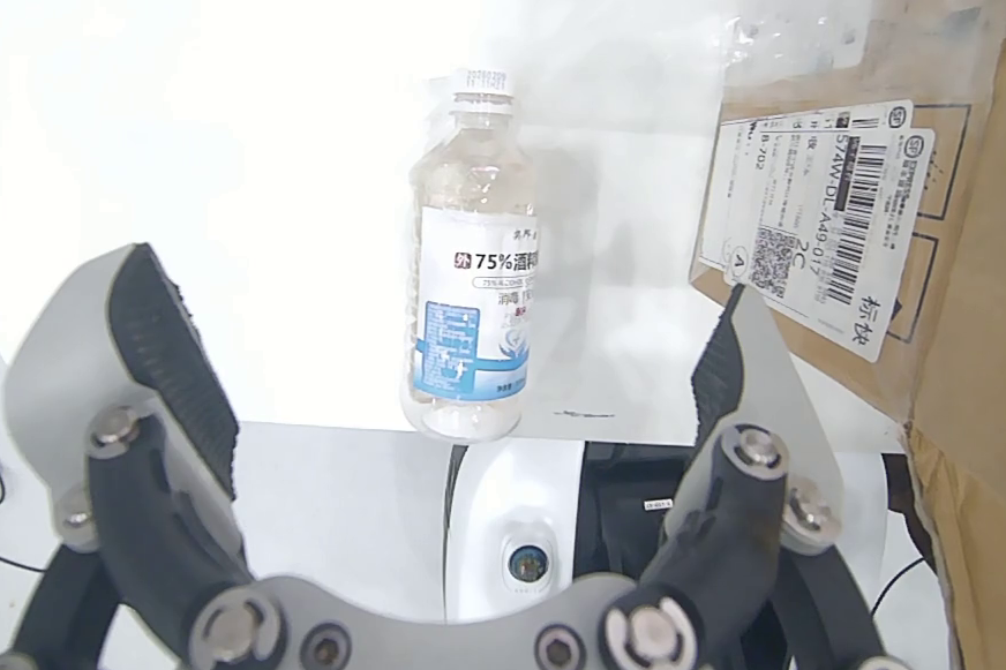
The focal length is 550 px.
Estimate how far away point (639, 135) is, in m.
0.30
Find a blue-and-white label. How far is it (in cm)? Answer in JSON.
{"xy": [475, 264], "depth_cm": 25.0}
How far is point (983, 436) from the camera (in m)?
0.13
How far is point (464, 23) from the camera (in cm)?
28.3
